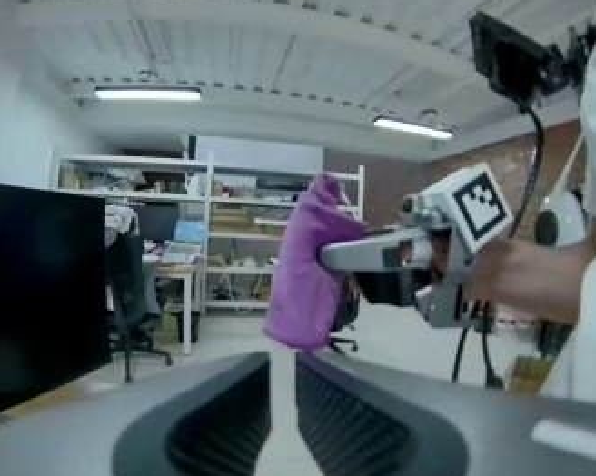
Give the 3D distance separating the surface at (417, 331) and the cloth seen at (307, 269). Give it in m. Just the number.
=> 2.98
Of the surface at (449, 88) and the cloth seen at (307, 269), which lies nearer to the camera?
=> cloth seen at (307, 269)
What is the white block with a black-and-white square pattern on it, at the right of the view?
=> A fiducial marker cube
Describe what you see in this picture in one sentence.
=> In a workshop-like room with metal shelves and a desk, a purple cloth is held up by a metallic gripper device with a patterned marker block, next to a person's arm, while a pale strip sits between the dark ribbed fingers in the foreground.
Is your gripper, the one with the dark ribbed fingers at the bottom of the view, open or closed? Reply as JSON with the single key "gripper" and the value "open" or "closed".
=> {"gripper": "closed"}
